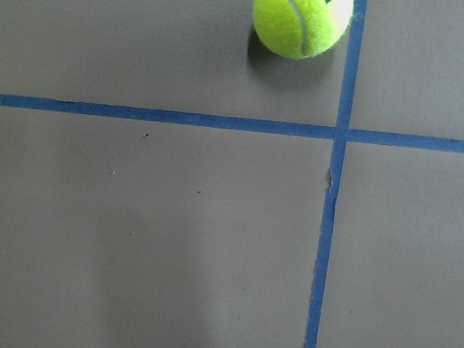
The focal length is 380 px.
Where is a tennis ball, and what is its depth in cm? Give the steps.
Location: (297, 29)
Endpoints: (255, 29), (345, 29)
Size in pixels = 345 - 255 = 90 px
Physical size ≈ 6.1 cm
Depth = focal length · physical size / size in pixels = 380 · 6.1 / 90 = 25.8 cm
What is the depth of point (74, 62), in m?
0.317
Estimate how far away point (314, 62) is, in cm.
30.3
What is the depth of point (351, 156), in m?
0.309
